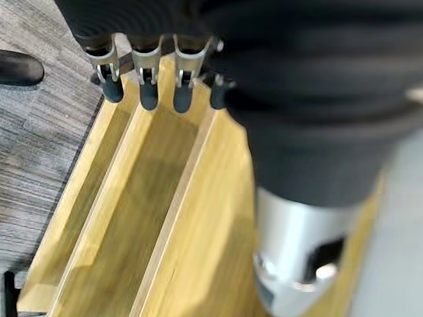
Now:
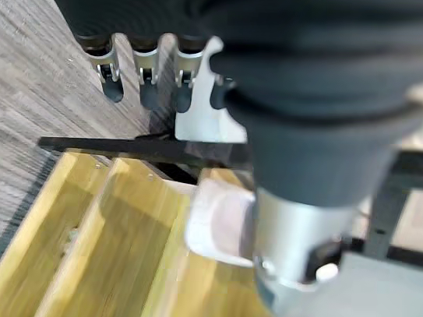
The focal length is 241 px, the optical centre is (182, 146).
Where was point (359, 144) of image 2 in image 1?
on the gripper
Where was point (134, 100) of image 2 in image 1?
hidden
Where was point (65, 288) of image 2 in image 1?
[120, 182]
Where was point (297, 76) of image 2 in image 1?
on the gripper
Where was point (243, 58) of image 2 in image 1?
on the gripper
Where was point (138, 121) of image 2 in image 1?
hidden
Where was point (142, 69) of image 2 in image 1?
on the gripper
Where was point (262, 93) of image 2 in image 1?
on the gripper
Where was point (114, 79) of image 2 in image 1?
on the gripper
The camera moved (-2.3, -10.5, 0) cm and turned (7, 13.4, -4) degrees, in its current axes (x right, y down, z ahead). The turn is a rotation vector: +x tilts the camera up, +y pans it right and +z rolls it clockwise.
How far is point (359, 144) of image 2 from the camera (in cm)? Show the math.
Match in image 1: it moves with the camera, so can't triangulate
Depth ≈ 4.9 cm
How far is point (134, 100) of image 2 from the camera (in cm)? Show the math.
Match in image 1: hidden, so can't triangulate
Depth ≈ 71.9 cm
